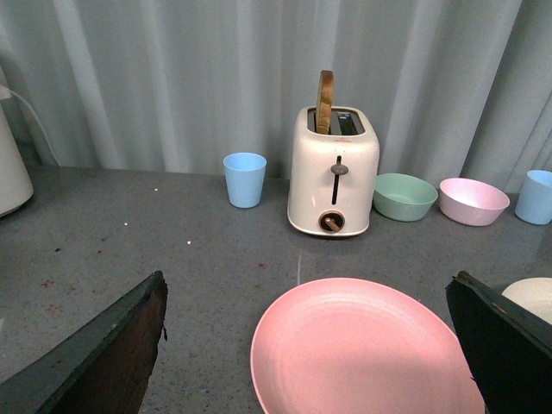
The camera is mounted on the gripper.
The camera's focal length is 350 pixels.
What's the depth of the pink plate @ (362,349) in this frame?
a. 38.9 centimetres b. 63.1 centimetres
a
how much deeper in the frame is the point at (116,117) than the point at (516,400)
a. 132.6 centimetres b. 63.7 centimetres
b
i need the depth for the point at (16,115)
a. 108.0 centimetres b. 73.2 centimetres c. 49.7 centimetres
b
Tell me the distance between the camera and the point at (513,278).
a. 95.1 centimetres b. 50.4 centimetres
b
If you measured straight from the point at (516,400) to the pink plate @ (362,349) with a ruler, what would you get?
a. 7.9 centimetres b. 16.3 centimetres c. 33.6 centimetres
c
